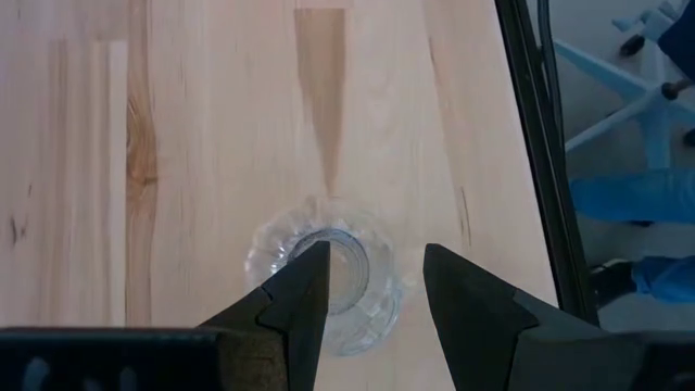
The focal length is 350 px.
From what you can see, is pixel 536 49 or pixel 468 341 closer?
pixel 468 341

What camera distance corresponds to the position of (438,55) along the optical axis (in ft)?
0.73

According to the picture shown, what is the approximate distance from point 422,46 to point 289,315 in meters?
0.21

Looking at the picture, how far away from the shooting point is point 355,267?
0.19 metres

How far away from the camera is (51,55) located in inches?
7.45

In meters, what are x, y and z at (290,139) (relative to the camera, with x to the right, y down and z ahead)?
(-0.034, -0.034, 0.199)

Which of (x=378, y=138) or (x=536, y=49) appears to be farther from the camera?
(x=536, y=49)

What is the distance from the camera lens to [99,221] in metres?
0.18

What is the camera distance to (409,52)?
220 millimetres

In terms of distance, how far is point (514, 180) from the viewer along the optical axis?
0.21m

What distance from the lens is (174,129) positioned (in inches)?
7.54

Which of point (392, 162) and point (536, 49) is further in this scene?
point (536, 49)

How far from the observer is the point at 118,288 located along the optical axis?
0.568 feet

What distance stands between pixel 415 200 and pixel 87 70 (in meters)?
0.20

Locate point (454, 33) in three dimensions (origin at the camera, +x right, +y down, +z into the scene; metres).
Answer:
(0.068, -0.108, 0.227)

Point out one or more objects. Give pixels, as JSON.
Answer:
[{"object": "small clear ribbed glass vase", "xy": [350, 274]}]

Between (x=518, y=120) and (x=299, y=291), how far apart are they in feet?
0.66

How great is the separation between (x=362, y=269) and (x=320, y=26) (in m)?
0.15
